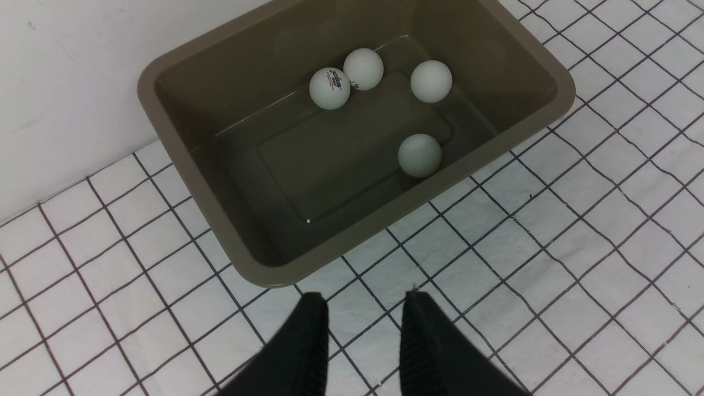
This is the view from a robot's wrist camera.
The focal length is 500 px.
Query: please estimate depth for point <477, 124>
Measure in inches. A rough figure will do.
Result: 19 inches or so.
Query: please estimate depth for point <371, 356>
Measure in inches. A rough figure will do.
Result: 16 inches or so.
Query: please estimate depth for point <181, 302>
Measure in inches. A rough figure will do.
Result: 17 inches or so.
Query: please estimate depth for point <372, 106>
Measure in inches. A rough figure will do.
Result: 20 inches or so.
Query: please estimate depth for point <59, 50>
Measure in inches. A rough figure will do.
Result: 14 inches or so.
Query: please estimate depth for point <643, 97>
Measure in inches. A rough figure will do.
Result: 20 inches or so.
